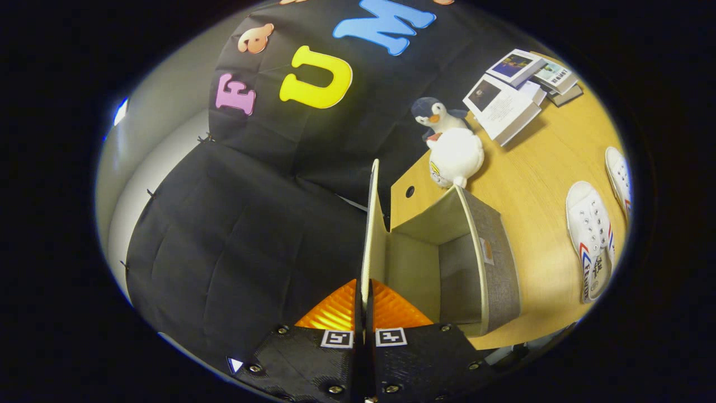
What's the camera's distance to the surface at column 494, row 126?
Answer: 307 mm.
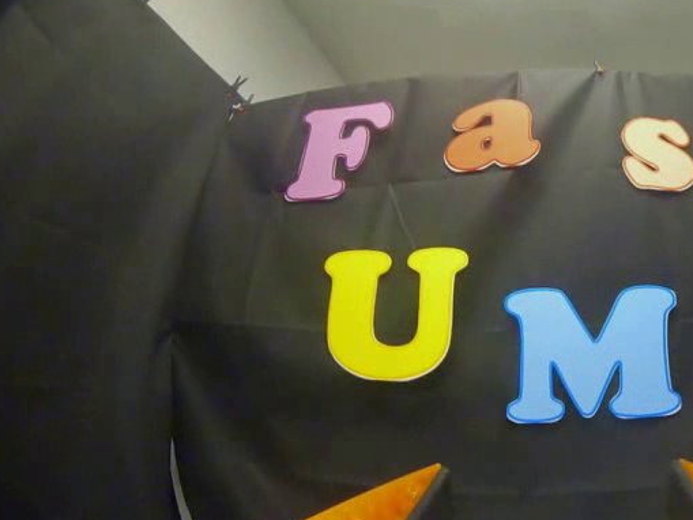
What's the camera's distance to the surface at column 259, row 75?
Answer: 2119 mm.
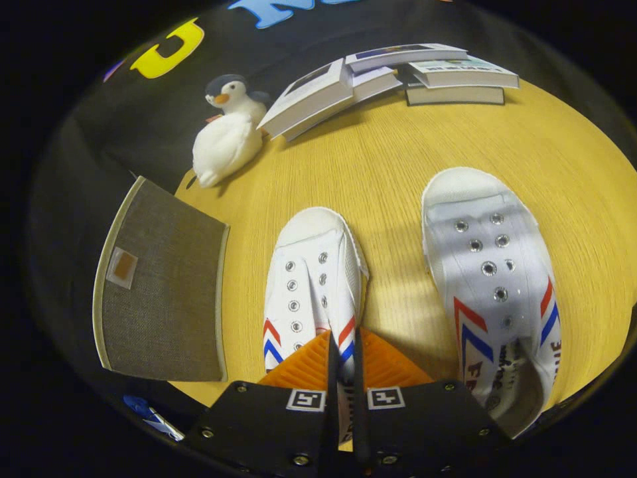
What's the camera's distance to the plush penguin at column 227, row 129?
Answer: 344 mm.
